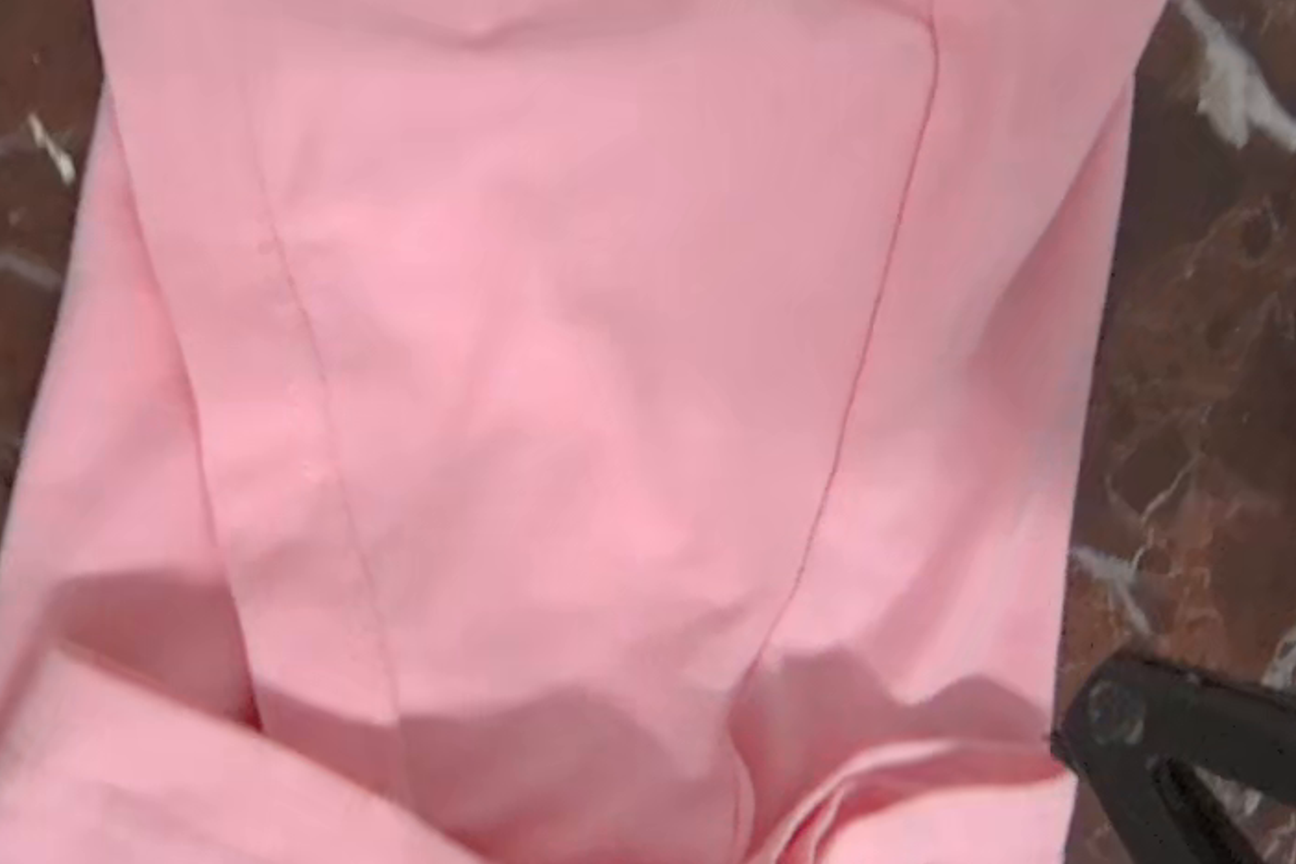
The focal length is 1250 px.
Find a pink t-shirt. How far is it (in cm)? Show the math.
Location: (525, 643)
Edge pixels: (37, 409), (1058, 614)
Size in pixels = sqrt((1058 - 37)^2 + (614 - 409)^2) = 1041 px
True size ≈ 22.2 cm
Distance from the camera = focal length * true size / size in pixels = 1250 * 22.2 / 1041 = 26.7 cm
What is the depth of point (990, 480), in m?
0.279
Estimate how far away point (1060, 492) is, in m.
0.285
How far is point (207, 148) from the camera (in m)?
0.224
